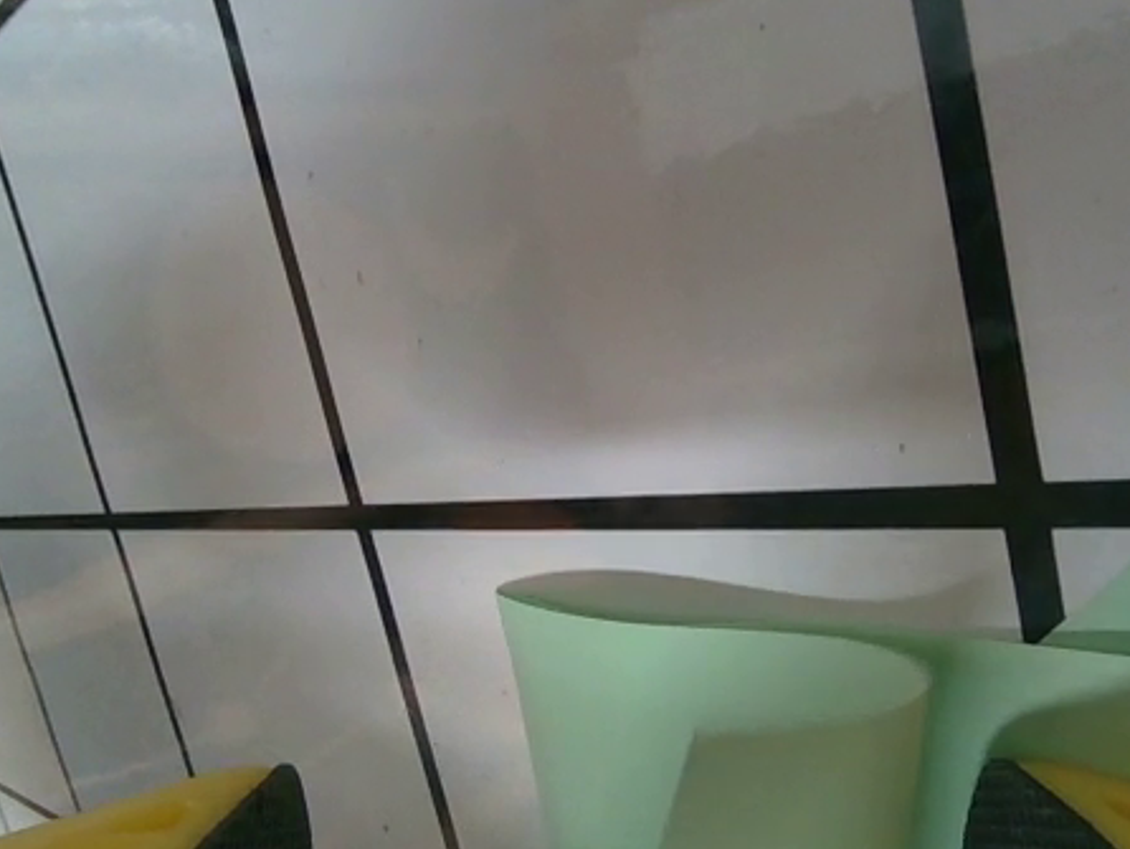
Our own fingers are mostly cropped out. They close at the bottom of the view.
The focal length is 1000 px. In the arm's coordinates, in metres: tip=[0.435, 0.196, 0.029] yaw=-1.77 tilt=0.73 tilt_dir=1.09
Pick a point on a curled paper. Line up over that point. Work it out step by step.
Curled paper: pixel (791, 840)
Spot straight below the gripper: (752, 733)
Offset right in the image ≈ 0.005 m
Offset up in the image ≈ -0.011 m
Image right, in the arm's axes = (cos(yaw), sin(yaw)) = (cos(-1.77), sin(-1.77)) = (-0.198, -0.980)
Image up, in the arm's axes = (-sin(yaw), cos(yaw)) = (0.980, -0.198)
Move = offset right * image right + offset up * image up = 0.005 * (-0.198, -0.980) + (-0.011) * (0.980, -0.198) = (-0.012, -0.003) m
Goal = tip + move = (0.435, 0.196) + (-0.012, -0.003) = (0.423, 0.193) m
Length of the move = sqrt((-0.012)^2 + (-0.003)^2) = 0.012 m
Lined up to begin with (within 0.02 m)? 0.012 < 0.02, so yes
